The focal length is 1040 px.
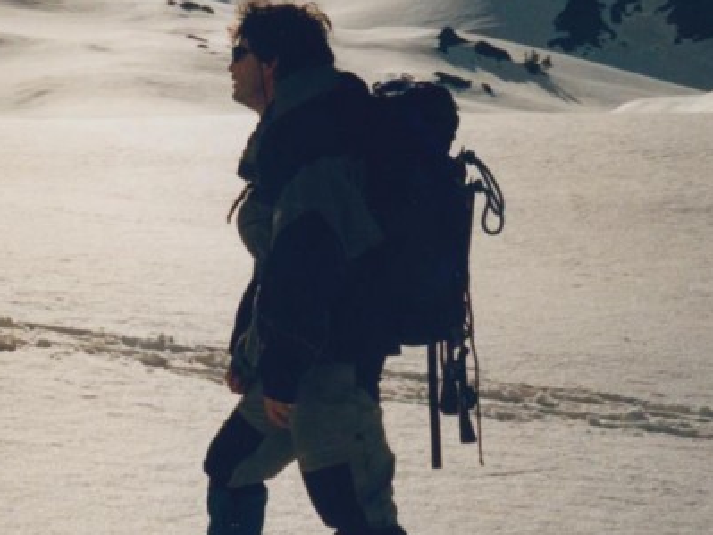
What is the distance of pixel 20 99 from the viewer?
49965 mm

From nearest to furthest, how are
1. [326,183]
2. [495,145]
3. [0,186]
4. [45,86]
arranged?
[326,183], [0,186], [495,145], [45,86]

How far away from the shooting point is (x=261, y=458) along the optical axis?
12.4ft

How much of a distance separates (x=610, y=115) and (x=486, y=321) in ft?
51.7

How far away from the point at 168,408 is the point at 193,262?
5.65 m

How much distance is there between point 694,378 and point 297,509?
4191mm

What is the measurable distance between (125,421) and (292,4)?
11.2ft

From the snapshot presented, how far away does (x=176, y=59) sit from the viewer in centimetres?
6175

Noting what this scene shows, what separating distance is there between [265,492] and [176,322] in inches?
213

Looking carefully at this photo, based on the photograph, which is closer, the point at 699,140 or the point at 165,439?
the point at 165,439

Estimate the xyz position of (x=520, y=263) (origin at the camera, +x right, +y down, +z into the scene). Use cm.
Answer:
(203, -7, 1307)

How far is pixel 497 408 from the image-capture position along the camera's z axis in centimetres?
720

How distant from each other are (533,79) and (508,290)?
6996 cm

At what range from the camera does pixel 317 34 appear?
11.8ft

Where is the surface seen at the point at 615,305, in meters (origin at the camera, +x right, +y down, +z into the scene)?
(2.63, 0.36, 10.85)

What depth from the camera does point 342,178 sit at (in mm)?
3374

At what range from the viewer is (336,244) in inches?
132

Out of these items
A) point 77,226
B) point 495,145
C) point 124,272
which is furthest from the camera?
point 495,145

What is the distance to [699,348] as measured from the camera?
362 inches

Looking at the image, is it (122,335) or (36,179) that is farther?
(36,179)

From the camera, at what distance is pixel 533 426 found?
683 centimetres

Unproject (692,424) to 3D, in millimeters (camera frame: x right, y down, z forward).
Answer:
(2191, 1010, 7077)

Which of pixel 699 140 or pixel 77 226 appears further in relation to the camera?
pixel 699 140
